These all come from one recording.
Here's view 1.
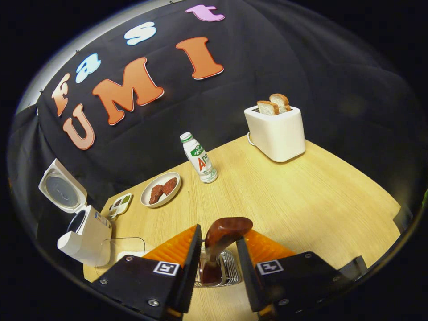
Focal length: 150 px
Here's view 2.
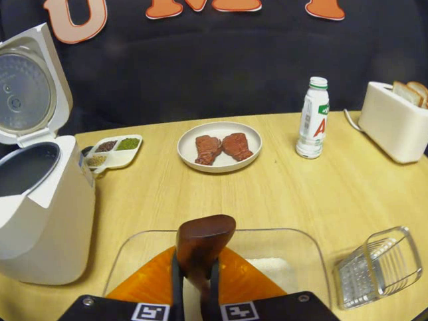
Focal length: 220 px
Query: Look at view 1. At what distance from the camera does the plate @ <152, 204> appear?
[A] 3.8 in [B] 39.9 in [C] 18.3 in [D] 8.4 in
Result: [C]
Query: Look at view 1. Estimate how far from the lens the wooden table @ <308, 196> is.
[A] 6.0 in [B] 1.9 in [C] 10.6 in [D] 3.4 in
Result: [C]
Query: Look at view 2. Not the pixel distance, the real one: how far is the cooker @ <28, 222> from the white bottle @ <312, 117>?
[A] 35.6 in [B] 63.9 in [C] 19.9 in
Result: [C]
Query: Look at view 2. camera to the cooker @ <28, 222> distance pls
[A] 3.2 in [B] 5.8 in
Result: [B]
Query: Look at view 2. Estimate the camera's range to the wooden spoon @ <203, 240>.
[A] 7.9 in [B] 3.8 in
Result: [B]
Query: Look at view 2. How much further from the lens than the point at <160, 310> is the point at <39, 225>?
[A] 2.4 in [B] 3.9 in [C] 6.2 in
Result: [B]
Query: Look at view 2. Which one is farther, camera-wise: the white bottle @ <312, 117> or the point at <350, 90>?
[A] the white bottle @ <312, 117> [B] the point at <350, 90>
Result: [B]
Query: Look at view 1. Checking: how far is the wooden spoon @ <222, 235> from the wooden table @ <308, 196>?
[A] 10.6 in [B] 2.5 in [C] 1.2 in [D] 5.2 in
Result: [A]
